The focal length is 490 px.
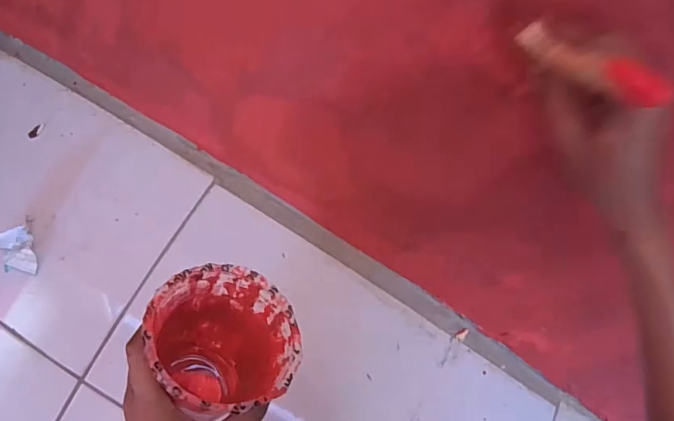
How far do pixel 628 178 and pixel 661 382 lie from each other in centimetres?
13.9

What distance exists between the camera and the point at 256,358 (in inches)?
12.55

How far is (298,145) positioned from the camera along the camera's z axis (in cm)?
53.0

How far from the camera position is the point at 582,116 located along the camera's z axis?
25.8cm

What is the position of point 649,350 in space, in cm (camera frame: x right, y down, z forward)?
(21.2, 8.4, 27.3)

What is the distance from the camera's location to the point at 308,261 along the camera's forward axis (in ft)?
1.953

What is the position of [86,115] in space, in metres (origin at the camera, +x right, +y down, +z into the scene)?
(-0.312, -0.132, 0.561)

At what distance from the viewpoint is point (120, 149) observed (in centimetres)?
56.0

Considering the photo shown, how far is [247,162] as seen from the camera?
0.592m

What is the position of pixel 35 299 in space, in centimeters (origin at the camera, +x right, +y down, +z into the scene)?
(-32.6, 8.5, 45.4)

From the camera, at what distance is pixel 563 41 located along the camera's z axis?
25.6cm

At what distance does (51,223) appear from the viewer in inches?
19.60

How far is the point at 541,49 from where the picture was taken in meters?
0.272
